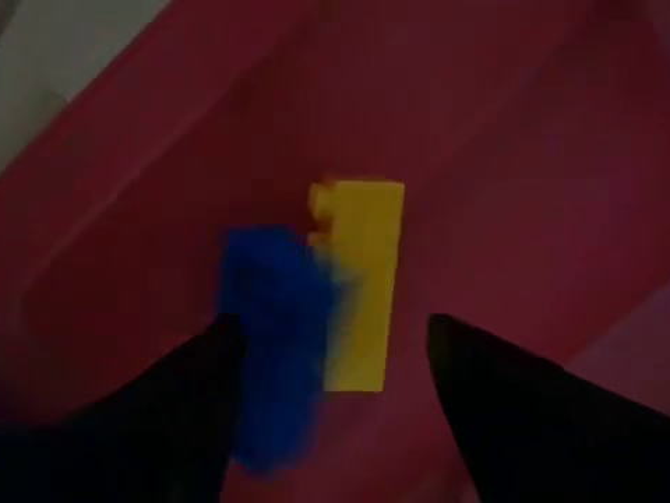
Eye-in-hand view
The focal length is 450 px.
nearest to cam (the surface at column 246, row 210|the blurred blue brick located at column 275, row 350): The blurred blue brick located at column 275, row 350.
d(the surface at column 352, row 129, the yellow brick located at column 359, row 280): 5.6 cm.
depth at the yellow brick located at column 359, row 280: 13.1 cm.
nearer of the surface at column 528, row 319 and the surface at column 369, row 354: The surface at column 369, row 354.
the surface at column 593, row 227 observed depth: 18.2 cm.
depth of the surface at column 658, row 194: 18.3 cm.
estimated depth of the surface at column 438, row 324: 10.3 cm.
